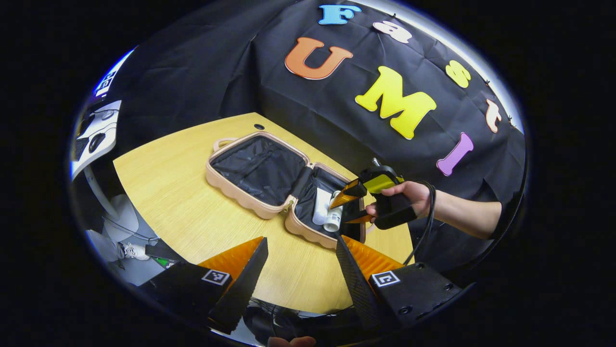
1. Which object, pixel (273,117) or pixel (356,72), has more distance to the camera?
Pixel (273,117) is further.
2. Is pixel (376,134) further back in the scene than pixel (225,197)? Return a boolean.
True
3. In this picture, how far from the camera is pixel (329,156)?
I'd say 78.7cm.
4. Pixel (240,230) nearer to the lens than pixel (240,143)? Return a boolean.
True
